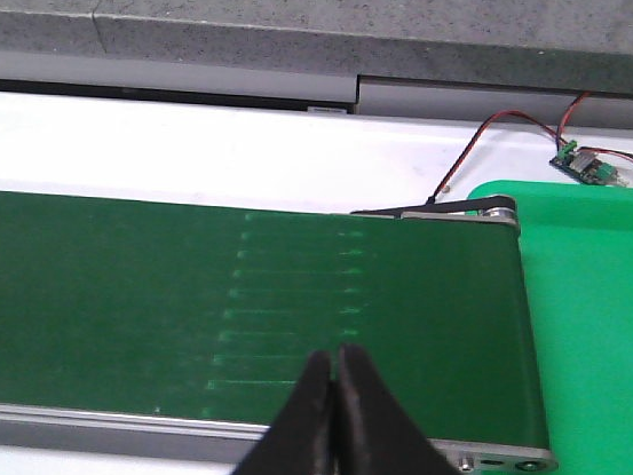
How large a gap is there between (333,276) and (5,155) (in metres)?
0.339

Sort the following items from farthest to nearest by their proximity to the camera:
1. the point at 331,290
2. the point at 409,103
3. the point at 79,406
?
the point at 409,103 → the point at 331,290 → the point at 79,406

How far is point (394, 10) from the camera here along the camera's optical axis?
19.24 inches

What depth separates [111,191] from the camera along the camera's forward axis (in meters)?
0.482

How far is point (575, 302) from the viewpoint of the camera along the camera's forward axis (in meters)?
0.408

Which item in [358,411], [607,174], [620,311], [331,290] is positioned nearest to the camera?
[358,411]

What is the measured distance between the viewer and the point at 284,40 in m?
0.477

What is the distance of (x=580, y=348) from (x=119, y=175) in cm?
39.0

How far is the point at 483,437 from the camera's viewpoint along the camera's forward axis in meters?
0.287

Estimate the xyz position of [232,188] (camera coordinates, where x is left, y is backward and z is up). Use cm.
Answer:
(7.1, -48.5, 4.2)

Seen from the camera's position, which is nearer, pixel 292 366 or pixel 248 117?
pixel 292 366

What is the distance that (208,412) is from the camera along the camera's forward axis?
299mm

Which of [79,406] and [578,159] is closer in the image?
[79,406]

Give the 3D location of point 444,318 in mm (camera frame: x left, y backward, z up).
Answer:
(-76, -331, -48)

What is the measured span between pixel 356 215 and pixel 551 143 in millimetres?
246

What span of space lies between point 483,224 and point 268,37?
0.244 m

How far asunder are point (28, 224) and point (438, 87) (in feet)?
1.169

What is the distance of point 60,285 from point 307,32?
27.6 cm

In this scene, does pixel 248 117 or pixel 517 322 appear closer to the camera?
pixel 517 322

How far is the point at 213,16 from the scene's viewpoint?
0.481 meters

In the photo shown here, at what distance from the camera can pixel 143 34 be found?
1.604 feet

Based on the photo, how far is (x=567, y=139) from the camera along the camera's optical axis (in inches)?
20.53

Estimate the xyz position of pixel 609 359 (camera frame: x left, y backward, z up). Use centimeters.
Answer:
(-19.8, -37.9, -8.3)
